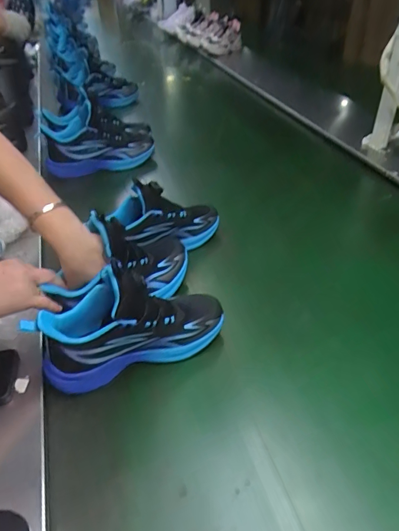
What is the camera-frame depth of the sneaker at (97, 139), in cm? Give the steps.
Edges: (45, 139), (154, 139)
Actual span across the view ≈ 26.2 cm
Apparent span = 154 − 45 = 109 px
Focal length ≈ 410 px
Depth = focal length × actual span ÷ apparent span = 410 × 26.2 ÷ 109 = 98.6 cm
